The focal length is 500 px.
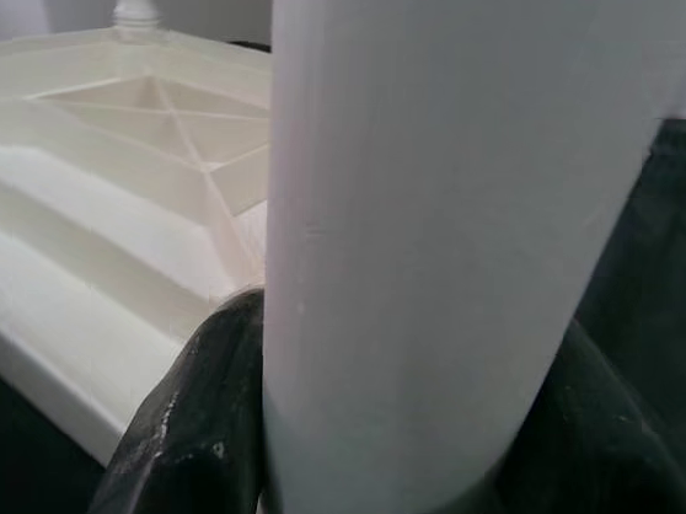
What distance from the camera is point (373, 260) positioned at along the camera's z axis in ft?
0.169

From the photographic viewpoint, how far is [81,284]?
0.169m

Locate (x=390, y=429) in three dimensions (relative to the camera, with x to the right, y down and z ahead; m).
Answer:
(0.005, 0.019, 0.056)

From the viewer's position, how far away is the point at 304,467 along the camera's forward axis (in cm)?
6.2

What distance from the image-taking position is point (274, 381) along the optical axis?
6.2 centimetres

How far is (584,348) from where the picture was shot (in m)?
0.065

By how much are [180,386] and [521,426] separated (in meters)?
0.043

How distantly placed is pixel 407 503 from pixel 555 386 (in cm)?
2.3

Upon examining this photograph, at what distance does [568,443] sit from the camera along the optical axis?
0.189 ft

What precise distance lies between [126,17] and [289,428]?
49.1cm

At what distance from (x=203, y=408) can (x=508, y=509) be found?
0.135 ft

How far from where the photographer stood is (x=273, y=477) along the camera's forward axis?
0.220 ft

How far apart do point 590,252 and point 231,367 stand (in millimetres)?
44

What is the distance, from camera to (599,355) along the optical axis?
0.214 ft

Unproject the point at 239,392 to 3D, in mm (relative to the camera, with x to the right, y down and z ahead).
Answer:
(-13, 16, 60)

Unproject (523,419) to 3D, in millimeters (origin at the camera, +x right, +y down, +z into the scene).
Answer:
(22, 20, 62)

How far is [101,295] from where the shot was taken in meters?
0.165
